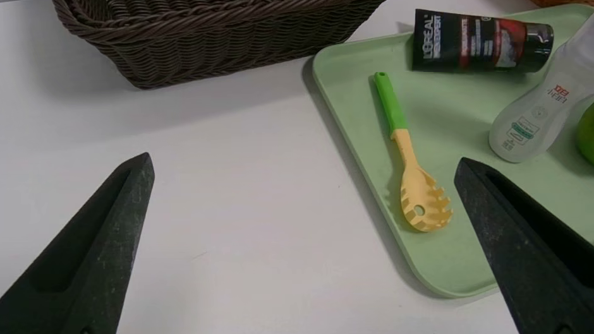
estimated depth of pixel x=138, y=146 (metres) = 0.345
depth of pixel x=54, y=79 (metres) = 0.374
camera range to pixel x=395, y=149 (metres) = 0.373
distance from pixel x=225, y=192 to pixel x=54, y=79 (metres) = 0.206
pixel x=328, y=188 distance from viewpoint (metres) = 0.346
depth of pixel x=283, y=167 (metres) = 0.351
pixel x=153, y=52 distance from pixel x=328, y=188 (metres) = 0.179
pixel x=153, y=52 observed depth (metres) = 0.319
